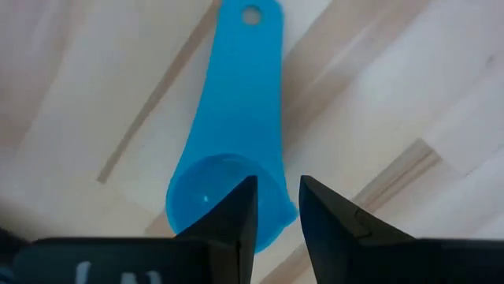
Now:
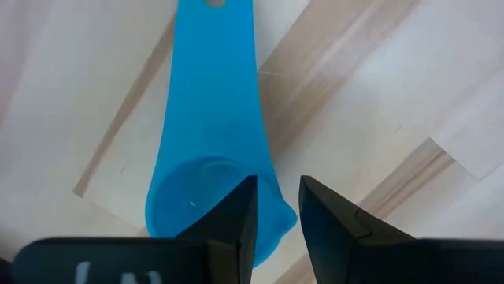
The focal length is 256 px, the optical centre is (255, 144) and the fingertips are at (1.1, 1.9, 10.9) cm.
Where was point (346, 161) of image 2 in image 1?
[346, 157]
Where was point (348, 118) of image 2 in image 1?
[350, 117]
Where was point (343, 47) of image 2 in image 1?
[350, 53]
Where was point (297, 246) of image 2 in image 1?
[297, 235]
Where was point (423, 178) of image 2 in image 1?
[413, 174]
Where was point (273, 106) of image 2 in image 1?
[286, 101]
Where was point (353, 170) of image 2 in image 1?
[351, 166]
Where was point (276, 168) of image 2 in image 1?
[285, 162]
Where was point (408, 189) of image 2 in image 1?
[399, 184]
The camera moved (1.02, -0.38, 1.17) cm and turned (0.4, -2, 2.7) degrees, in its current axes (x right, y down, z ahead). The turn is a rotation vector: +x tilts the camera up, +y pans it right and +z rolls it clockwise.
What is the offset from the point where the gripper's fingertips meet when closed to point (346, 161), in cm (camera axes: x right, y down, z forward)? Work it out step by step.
Same point in image 1: (346, 157)
Lens distortion: small, but the point shifts too little to triangulate reliably
Depth by eye ≈ 12.8 cm
Right of the camera = (x − centre x) × depth / focal length = (346 − 255) × 12.8 / 256 = 4.5 cm
Down from the camera = (y − centre y) × depth / focal length = (161 − 144) × 12.8 / 256 = 0.9 cm
Offset = (right, down, depth) − fingertips = (4.5, 0.9, 12.8) − (1.1, 1.9, 10.9) = (3.4, -1.0, 1.9) cm
Would closing now pinch that exact spot? no
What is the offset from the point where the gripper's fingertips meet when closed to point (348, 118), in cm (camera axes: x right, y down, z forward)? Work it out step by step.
Same point in image 1: (350, 117)
Lens distortion: small
Corrected for the turn = (350, 117) rotated by (-0.4, 2, -2.7) degrees = (359, 114)
Parallax in x = 359 − 348 = 11 px
Pixels from centre = 359 − 255 = 104 px
Depth = (focal length × move right − pixels from centre × move ahead) / parallax = (256 × 1.02 − 104 × 1.17) / 11 = (261.12 − 121.68) / 11 = 139.44 / 11 = 12.7 cm
Right of the camera = (x − centre x) × depth / focal length = (348 − 255) × 12.7 / 256 = 4.6 cm
Down from the camera = (y − centre y) × depth / focal length = (118 − 144) × 12.7 / 256 = -1.3 cm
Offset = (right, down, depth) − fingertips = (4.6, -1.3, 12.7) − (1.1, 1.9, 10.9) = (3.5, -3.2, 1.8) cm
Would closing now pinch that exact spot? no
